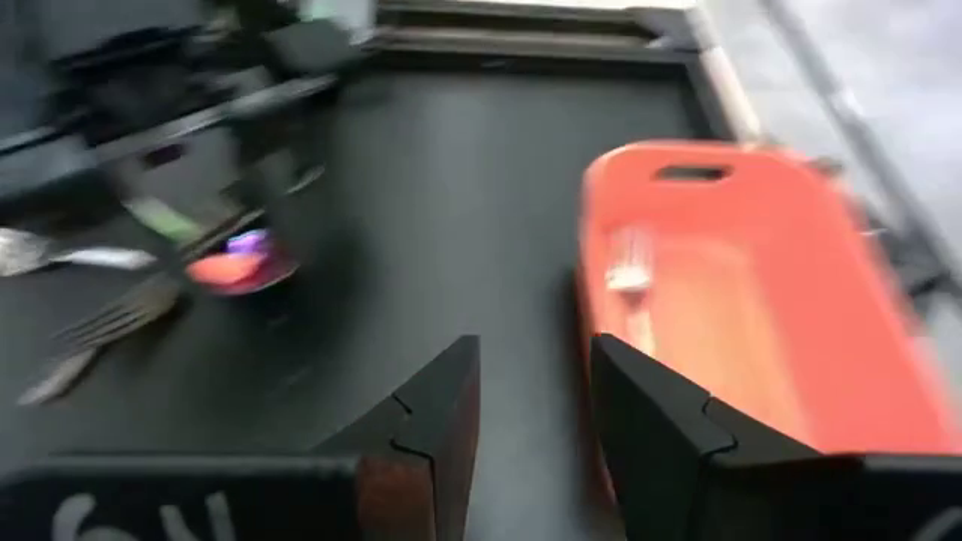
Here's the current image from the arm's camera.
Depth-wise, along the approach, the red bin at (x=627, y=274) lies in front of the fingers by 186 mm.
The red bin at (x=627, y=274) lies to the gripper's right.
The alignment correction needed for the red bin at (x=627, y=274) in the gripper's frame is 77 mm to the right and 51 mm down.
